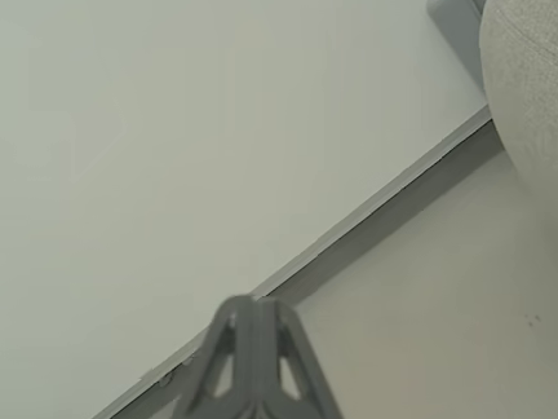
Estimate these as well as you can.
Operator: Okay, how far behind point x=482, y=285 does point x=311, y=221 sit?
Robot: ~117 mm.
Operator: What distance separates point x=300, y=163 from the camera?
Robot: ~793 mm.
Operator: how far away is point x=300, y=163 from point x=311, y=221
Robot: ~85 mm.
